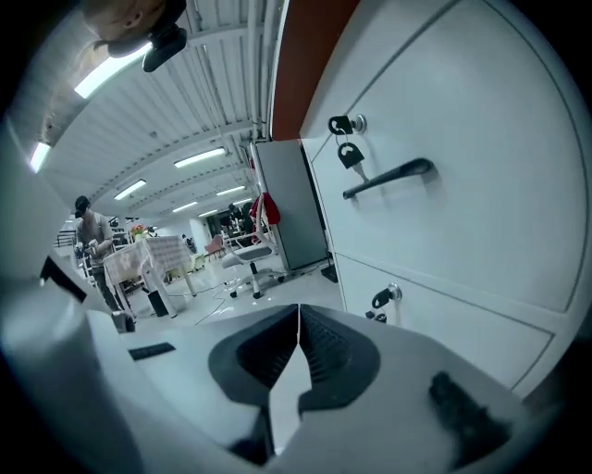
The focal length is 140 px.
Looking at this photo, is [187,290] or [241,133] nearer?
[187,290]

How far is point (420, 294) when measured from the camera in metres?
0.10

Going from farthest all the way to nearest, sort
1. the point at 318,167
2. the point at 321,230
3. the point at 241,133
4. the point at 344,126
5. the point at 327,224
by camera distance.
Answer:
the point at 241,133, the point at 321,230, the point at 327,224, the point at 318,167, the point at 344,126

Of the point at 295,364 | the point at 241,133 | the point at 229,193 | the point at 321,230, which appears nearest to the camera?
the point at 295,364

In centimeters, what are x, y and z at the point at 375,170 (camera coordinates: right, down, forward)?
(7.4, -6.6, 12.1)

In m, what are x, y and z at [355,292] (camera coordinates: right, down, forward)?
(0.102, 0.100, 0.237)

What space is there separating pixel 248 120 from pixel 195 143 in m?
1.21

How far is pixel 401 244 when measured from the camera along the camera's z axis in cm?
11.7

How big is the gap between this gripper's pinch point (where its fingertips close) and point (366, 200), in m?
0.13

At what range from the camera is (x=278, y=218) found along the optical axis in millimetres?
1339

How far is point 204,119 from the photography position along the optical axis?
1889mm

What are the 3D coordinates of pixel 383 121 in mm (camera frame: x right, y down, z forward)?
(71, -99, 88)

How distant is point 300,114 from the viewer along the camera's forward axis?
7.96 inches

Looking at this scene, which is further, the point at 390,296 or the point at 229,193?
the point at 229,193

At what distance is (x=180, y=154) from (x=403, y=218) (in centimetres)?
410.9

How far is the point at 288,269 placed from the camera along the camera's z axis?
1557mm

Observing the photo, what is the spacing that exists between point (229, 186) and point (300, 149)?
312.7 cm

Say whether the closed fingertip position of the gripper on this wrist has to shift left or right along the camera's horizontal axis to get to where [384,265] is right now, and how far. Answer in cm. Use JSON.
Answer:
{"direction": "right", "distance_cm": 10.6}

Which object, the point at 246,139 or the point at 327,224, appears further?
the point at 246,139

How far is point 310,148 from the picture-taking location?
0.24 metres

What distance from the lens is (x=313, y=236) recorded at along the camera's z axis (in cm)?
158.0

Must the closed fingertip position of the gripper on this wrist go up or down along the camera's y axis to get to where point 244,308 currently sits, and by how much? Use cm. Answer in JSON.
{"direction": "down", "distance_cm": 50.4}

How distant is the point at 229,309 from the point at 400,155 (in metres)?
1.31

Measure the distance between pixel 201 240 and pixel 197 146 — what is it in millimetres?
2748

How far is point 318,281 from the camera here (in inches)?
45.05

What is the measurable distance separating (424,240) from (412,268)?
0.03 m

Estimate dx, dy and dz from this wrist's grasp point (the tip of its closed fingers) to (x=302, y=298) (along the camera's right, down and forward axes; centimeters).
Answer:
(2.2, 38.5, 85.0)
